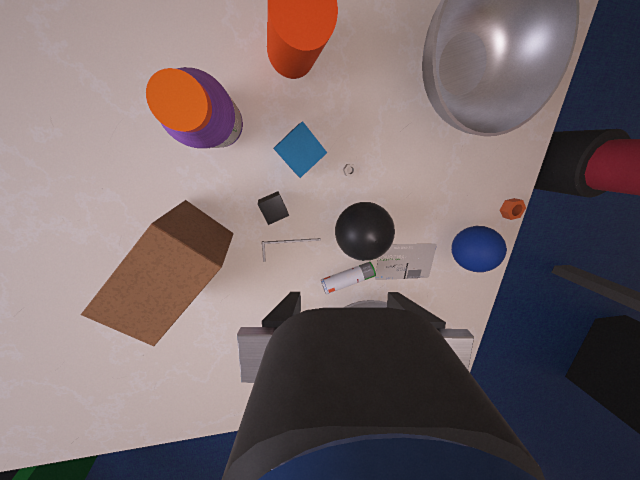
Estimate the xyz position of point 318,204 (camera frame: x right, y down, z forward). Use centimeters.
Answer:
(-0.2, -4.2, 29.5)

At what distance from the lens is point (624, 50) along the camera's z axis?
1080 mm

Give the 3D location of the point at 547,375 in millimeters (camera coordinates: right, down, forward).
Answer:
(1705, 1015, 1864)

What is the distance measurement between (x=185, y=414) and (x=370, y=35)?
1.752 feet

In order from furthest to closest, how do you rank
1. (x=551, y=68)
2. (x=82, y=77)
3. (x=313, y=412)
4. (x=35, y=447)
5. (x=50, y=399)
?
(x=35, y=447), (x=50, y=399), (x=551, y=68), (x=82, y=77), (x=313, y=412)

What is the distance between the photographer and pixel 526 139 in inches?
12.66

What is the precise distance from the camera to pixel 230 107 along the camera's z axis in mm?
169

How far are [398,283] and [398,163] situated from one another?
0.552 ft

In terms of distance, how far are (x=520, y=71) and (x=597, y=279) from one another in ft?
5.501

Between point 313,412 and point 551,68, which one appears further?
point 551,68

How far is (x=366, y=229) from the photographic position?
0.249 metres

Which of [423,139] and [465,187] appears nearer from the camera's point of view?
[423,139]

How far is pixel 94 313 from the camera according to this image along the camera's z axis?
0.198m

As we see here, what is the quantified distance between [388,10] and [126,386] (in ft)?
1.750

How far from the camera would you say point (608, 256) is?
153.3cm

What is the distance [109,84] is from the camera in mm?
219

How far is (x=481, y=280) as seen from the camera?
0.393m
